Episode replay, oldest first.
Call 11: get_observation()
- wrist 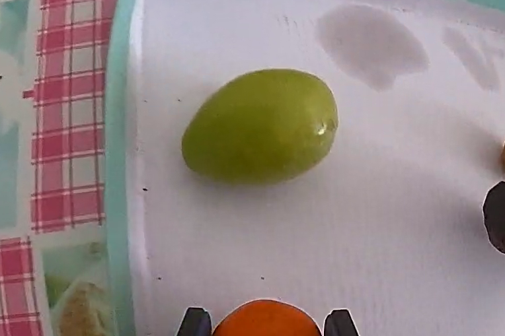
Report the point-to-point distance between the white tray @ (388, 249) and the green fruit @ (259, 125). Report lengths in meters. 0.073 metres
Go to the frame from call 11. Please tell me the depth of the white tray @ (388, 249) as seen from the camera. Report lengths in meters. 0.154 metres
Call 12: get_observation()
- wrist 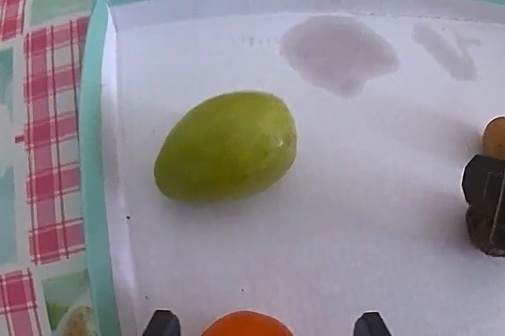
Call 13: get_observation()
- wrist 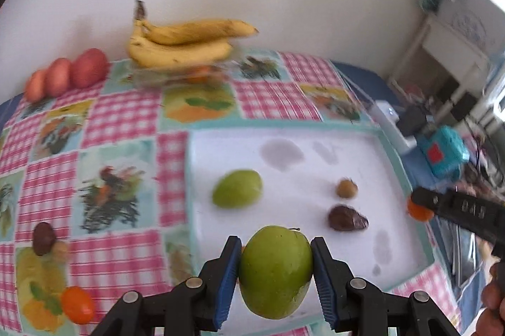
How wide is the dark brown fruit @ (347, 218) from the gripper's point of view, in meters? 0.028 metres
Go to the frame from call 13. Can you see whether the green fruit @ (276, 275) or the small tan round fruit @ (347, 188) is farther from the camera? the small tan round fruit
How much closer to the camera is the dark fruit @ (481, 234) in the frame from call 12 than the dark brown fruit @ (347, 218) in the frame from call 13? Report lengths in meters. 0.072 metres
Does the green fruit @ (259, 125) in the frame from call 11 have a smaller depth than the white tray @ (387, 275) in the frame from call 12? yes
